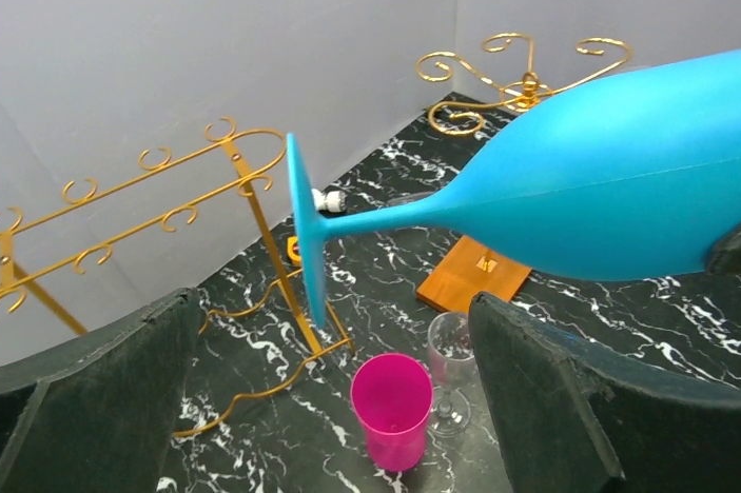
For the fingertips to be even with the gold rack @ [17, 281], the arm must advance 16 centimetres.
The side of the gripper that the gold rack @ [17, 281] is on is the left.
